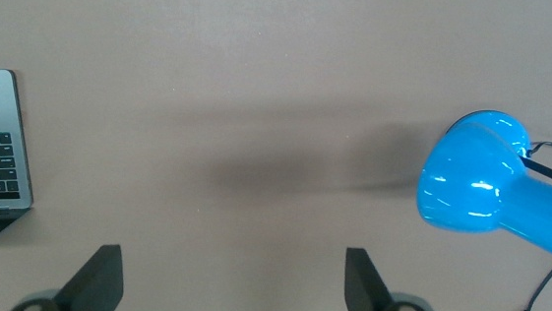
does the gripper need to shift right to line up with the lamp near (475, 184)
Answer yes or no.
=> Yes.
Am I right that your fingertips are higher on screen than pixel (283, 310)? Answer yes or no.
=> Yes.
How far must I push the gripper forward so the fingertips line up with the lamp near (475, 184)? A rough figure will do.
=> About 0.18 m.
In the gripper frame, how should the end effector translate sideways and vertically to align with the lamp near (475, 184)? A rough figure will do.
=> Right 0.21 m; down 0.02 m.
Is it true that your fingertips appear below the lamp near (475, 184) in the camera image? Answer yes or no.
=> Yes.
